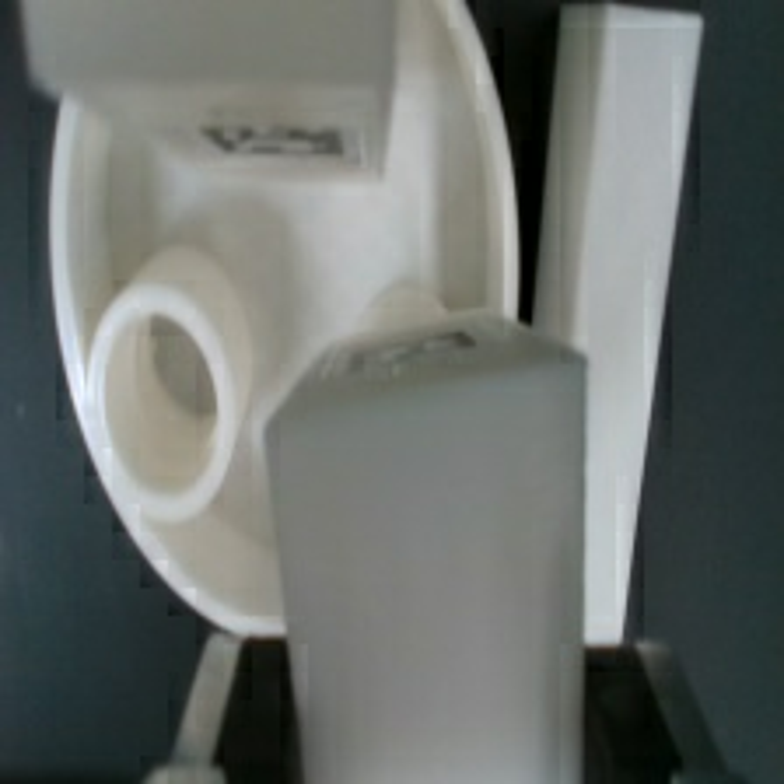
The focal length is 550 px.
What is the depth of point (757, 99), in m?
0.150
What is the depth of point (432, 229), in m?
0.147
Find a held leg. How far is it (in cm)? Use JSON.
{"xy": [439, 526], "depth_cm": 7.2}
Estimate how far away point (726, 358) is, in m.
0.164
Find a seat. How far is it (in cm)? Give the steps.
Pixel: (631, 211)
Edge pixels: (532, 315), (661, 330)
Apparent size = sqrt((661 - 532)**2 + (330 - 315)**2) = 130 px
Actual size ~ 3.1 cm
Distance = focal length * actual size / apparent size = 550 * 3.1 / 130 = 13.1 cm
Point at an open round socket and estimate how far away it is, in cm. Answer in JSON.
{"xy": [169, 379], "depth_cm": 15.2}
